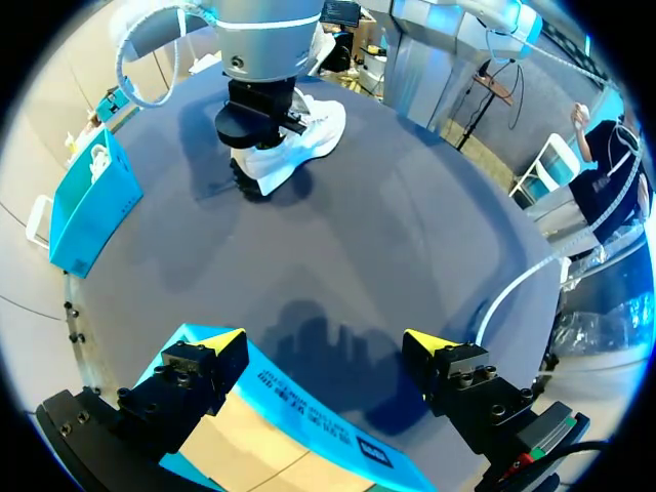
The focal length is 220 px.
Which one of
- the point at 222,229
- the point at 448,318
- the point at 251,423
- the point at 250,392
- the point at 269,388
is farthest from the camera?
the point at 222,229

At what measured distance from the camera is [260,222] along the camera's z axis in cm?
36.0

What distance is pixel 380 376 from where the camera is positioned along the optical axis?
11.02 inches

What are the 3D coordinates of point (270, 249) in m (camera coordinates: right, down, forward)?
(-0.091, -0.002, 0.344)

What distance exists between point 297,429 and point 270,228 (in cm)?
30.0

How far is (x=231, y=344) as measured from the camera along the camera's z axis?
90mm

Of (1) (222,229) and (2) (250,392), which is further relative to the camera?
(1) (222,229)

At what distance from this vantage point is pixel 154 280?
0.312 m

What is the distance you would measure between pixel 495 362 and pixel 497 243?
25.5 cm

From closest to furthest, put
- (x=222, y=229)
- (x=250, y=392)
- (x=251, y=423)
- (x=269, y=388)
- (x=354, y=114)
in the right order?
(x=250, y=392), (x=269, y=388), (x=251, y=423), (x=222, y=229), (x=354, y=114)

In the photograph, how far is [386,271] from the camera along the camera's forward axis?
1.114ft

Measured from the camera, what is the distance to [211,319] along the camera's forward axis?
29.8cm

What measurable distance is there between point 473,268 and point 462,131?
2173 mm

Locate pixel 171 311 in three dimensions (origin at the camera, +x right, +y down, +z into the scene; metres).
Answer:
(-0.267, 0.104, 0.296)

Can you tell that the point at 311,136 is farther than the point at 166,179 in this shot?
No

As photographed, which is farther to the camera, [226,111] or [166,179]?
[166,179]

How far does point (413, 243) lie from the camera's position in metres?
0.359

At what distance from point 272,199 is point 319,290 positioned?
185 mm

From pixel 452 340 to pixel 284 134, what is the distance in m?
0.449

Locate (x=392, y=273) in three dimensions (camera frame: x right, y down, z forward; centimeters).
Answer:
(10.7, 3.6, 33.9)

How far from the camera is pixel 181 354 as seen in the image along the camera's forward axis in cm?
6.2

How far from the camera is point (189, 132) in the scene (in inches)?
17.90

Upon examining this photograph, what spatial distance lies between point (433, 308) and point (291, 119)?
0.367m
